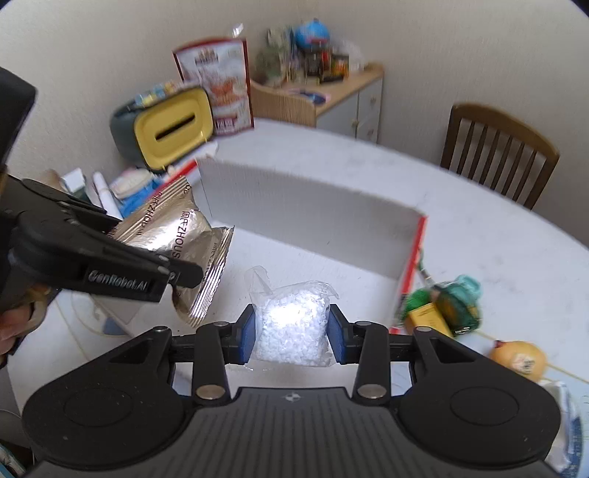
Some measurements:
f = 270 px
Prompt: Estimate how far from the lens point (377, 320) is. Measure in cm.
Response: Point (377, 320) lies at roughly 28.1 centimeters from the camera.

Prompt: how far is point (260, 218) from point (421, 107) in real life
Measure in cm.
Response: The direct distance between point (421, 107) and point (260, 218) works out to 96.7 centimeters.

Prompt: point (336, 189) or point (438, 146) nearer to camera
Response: Of point (336, 189) and point (438, 146), the lower depth value goes to point (336, 189).

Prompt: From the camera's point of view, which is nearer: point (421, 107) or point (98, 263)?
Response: Looking at point (421, 107) and point (98, 263), what sits nearer the lens is point (98, 263).

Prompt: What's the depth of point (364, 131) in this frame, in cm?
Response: In this image, the depth of point (364, 131) is roughly 94.0 centimeters.

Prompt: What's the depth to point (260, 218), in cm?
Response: Looking through the camera, point (260, 218) is about 35.4 centimeters away.

